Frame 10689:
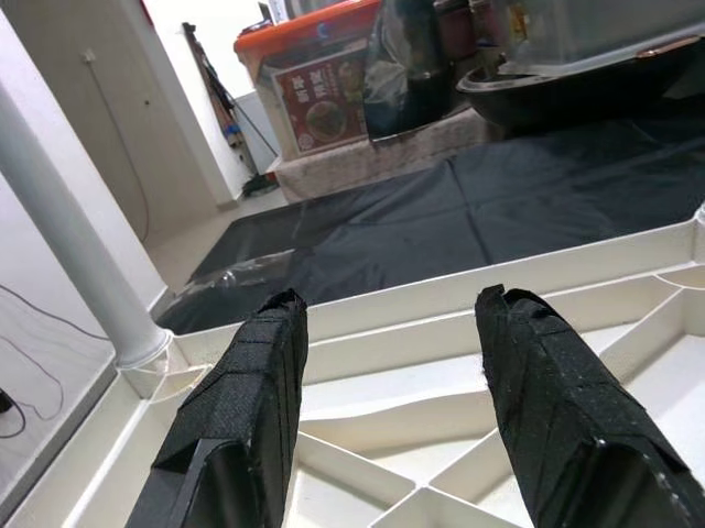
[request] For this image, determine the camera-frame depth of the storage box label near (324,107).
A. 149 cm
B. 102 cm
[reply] B. 102 cm
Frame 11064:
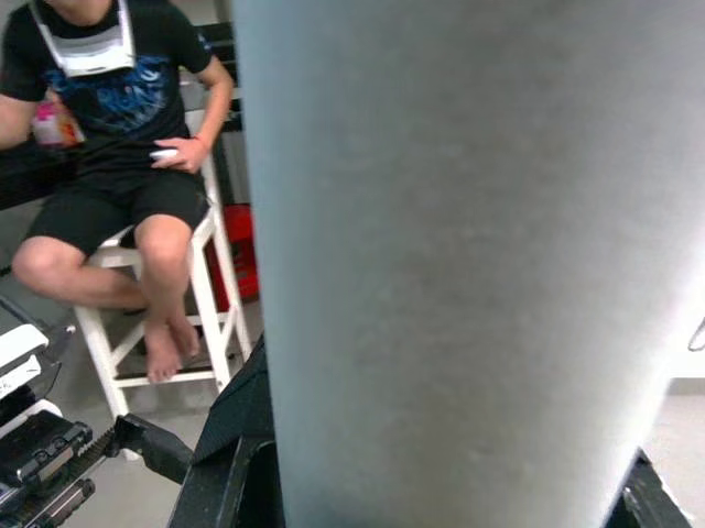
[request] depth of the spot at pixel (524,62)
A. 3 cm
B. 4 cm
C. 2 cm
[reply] B. 4 cm
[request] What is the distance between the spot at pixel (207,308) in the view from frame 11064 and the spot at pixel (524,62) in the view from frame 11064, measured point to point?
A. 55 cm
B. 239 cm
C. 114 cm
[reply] C. 114 cm
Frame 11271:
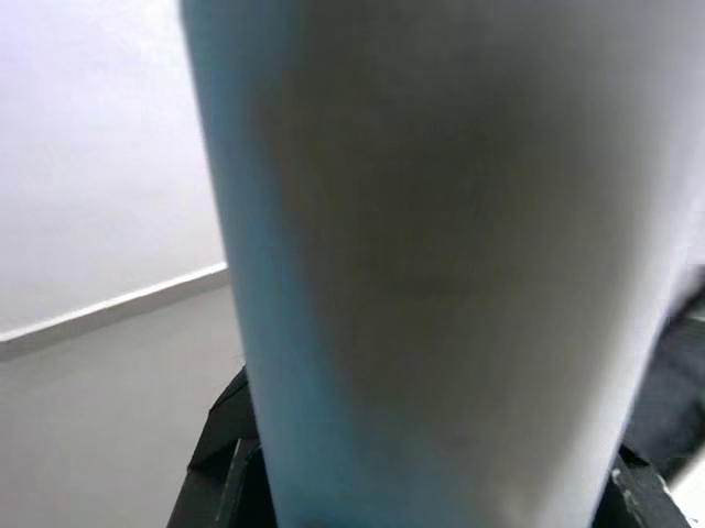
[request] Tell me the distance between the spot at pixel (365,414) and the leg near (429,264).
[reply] 2 cm
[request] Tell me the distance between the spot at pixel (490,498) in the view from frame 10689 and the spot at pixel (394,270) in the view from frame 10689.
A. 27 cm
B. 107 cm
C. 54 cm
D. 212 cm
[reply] A. 27 cm
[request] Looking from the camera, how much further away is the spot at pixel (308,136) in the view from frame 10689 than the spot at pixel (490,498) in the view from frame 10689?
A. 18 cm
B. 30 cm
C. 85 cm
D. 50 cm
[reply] C. 85 cm
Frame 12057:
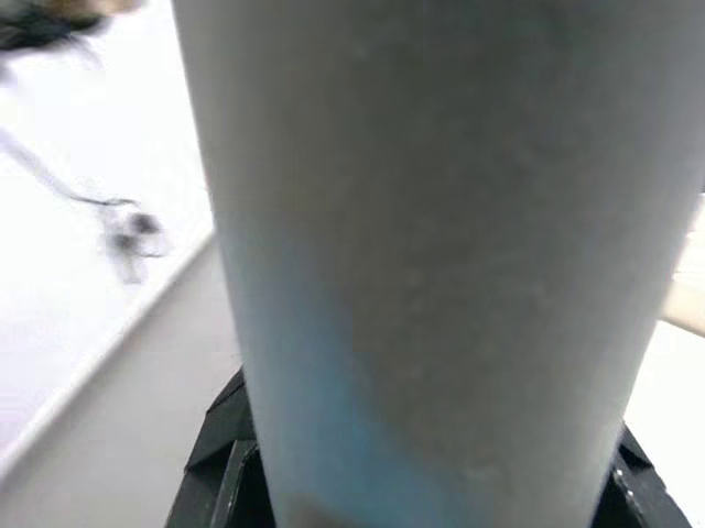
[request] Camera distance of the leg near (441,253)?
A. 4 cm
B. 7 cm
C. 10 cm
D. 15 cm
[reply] A. 4 cm
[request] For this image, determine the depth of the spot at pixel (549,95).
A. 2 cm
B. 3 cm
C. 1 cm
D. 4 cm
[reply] D. 4 cm
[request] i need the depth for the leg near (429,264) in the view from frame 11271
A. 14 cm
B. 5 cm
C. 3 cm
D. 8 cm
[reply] B. 5 cm
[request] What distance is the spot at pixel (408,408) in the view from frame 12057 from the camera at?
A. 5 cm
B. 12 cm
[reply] A. 5 cm
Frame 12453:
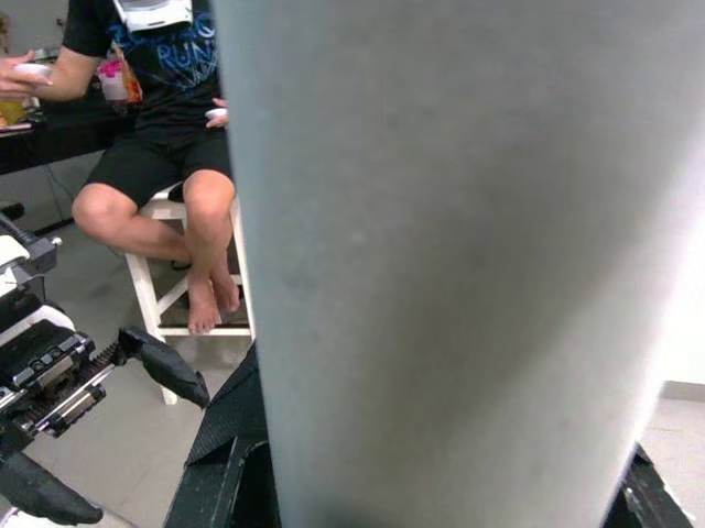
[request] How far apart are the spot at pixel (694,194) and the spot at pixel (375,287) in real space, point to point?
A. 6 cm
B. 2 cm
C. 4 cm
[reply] C. 4 cm
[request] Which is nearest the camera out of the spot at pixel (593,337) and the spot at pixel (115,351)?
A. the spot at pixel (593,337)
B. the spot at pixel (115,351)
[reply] A. the spot at pixel (593,337)
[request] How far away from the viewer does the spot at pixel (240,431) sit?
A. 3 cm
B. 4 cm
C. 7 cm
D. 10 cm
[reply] C. 7 cm
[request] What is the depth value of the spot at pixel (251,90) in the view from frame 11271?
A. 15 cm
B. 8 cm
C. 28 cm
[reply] B. 8 cm
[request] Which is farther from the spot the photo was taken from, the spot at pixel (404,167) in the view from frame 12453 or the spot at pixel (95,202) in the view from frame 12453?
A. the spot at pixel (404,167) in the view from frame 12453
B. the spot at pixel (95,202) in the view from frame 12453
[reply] B. the spot at pixel (95,202) in the view from frame 12453
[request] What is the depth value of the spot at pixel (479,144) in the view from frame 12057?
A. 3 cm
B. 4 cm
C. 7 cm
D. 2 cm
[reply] B. 4 cm
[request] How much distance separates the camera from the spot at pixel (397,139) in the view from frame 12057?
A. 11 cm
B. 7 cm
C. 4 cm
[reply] C. 4 cm
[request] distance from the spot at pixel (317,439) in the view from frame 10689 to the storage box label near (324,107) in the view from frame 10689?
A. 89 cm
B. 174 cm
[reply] A. 89 cm
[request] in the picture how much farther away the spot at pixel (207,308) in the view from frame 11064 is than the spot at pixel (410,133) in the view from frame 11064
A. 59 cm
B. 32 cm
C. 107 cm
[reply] C. 107 cm
